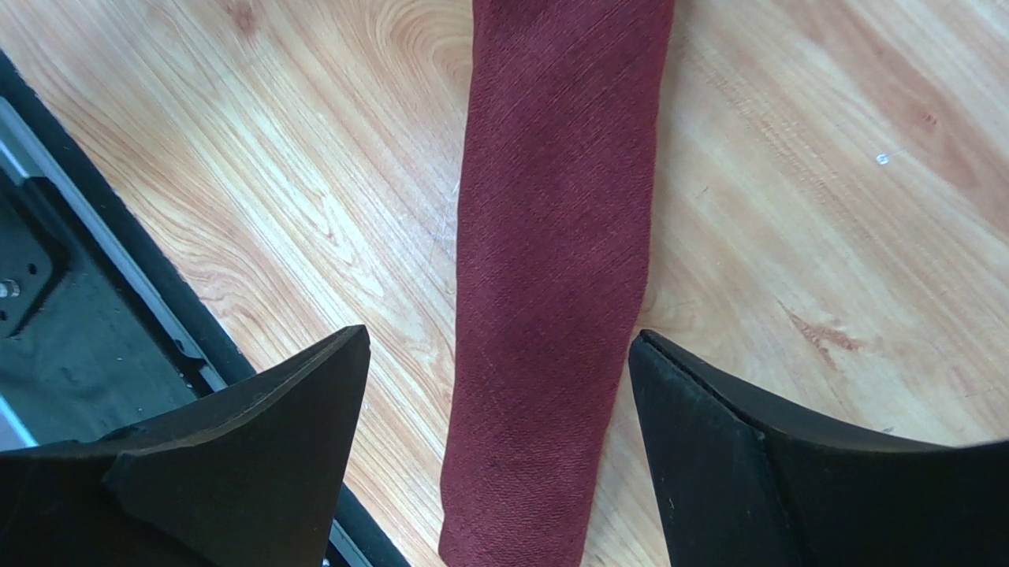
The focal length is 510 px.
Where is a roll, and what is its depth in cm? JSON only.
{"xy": [556, 260], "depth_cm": 16.7}
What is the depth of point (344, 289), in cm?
22.6
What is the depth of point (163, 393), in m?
0.268
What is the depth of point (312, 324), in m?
0.234
